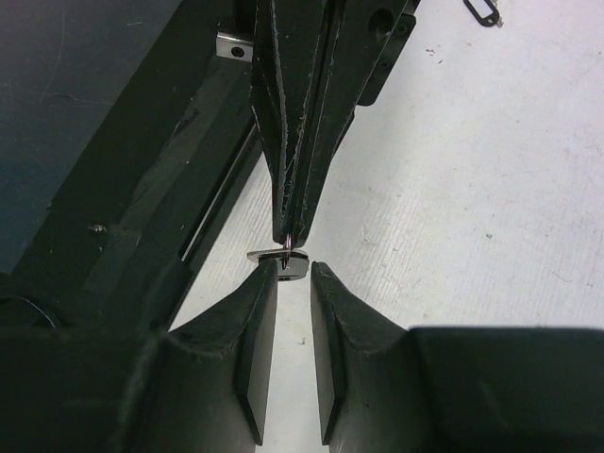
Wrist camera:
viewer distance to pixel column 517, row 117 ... 14.3 inches
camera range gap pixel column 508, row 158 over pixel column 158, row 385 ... 12.4 inches
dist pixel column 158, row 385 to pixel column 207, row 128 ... 13.9 inches
